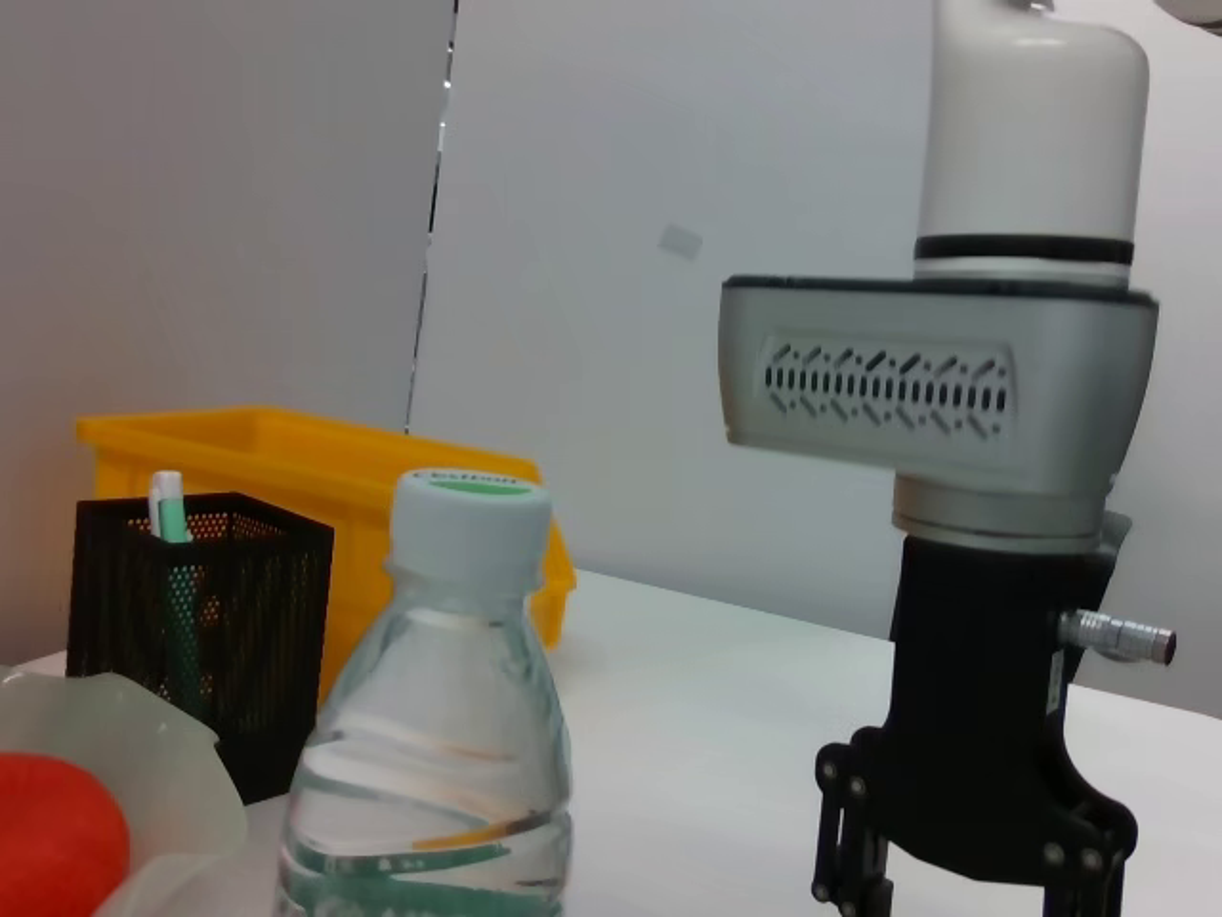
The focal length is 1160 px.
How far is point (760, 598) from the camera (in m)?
0.886
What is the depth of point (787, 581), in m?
0.880
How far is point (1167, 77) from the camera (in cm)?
220.3
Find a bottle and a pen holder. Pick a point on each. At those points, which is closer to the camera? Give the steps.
Bottle: at (430, 784), depth ≈ 21.9 cm
Pen holder: at (214, 619), depth ≈ 42.9 cm
Compare the depths: 21.9 < 42.9
Answer: bottle
